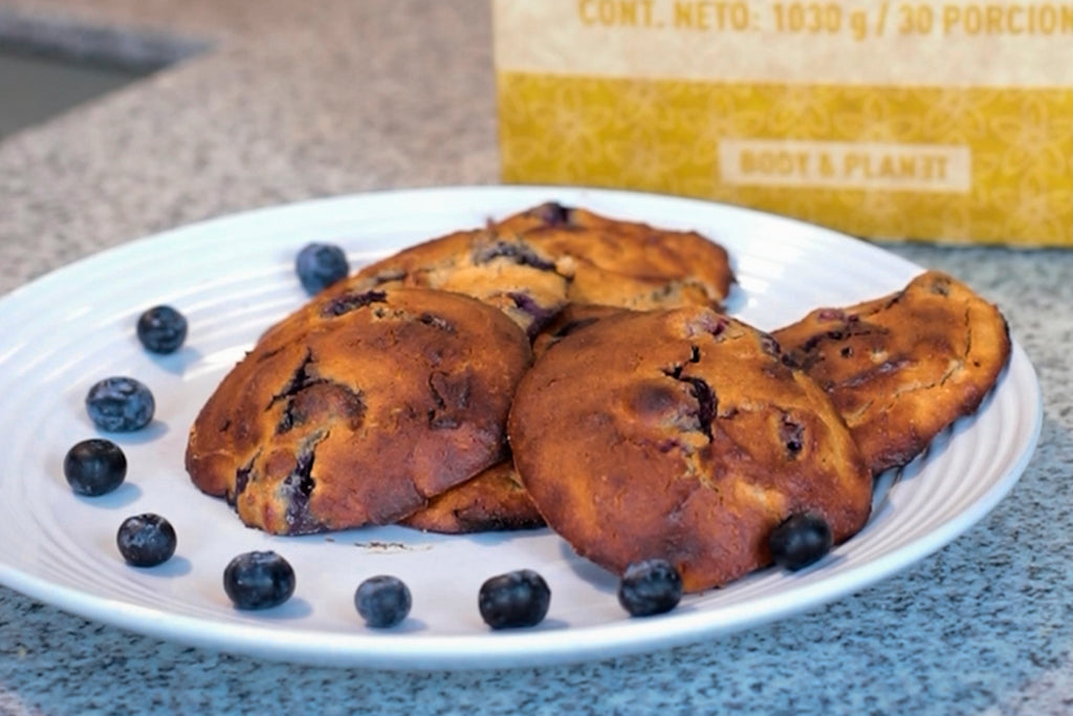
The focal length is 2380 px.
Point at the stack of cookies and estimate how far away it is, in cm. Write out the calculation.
Position in the image: (586, 397)
Edge pixels: (199, 416), (991, 385)
Span in the image = √((991 − 199)² + (416 − 385)²) = 793 px
True span ≈ 16.6 cm
Depth = focal length × true span / span in the image = 2380 × 16.6 / 793 = 49.8 cm
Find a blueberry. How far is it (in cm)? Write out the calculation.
Position in the image: (259, 580)
Edge pixels: (223, 582), (294, 579)
Span in the image = √((294 − 223)² + (582 − 579)²) = 71 px
True span ≈ 1.4 cm
Depth = focal length × true span / span in the image = 2380 × 1.4 / 71 = 46.9 cm
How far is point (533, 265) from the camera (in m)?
0.559
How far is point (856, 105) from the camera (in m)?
0.655
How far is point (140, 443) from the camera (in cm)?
54.6
